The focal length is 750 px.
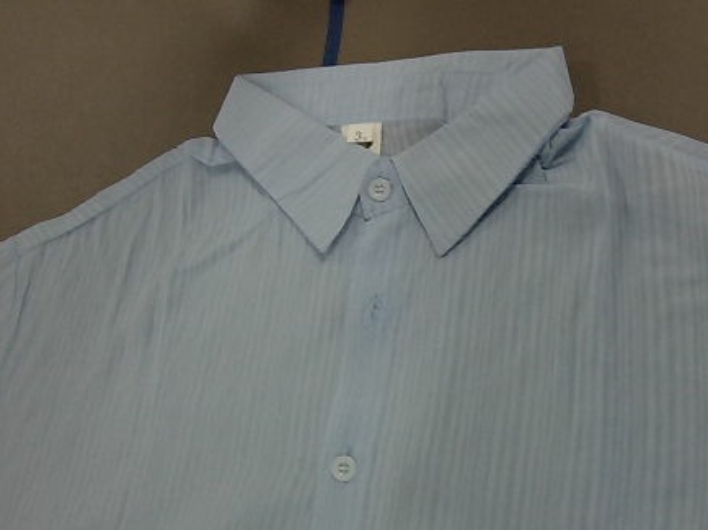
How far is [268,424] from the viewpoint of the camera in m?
0.394

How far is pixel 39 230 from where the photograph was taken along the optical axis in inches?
20.02

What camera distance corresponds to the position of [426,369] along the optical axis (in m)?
0.369

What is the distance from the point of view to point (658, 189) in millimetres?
350

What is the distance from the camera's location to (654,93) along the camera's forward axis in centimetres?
36.9

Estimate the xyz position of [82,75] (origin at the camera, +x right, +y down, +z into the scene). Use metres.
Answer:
(-0.188, -0.131, 0.545)

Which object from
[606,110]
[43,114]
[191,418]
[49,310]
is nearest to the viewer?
[606,110]

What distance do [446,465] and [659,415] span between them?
10.0 centimetres

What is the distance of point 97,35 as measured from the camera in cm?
55.3

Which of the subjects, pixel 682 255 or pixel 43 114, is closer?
pixel 682 255

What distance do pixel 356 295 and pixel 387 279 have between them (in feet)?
0.061

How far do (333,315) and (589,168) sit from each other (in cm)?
15.1

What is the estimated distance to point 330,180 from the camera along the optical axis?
1.405 ft

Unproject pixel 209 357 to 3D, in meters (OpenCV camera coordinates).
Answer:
(-0.079, 0.051, 0.422)

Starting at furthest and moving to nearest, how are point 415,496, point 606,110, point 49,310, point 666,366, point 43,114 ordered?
point 43,114, point 49,310, point 606,110, point 415,496, point 666,366

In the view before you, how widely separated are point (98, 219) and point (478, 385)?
27.3 centimetres

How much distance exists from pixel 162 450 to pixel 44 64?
31.0 centimetres

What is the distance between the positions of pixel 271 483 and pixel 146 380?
4.03 inches

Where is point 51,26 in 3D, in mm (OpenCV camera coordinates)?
(-220, -174, 576)

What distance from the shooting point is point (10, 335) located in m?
0.490

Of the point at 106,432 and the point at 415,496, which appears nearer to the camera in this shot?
the point at 415,496

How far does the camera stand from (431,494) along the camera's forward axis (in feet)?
1.140

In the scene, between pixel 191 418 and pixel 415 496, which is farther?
pixel 191 418
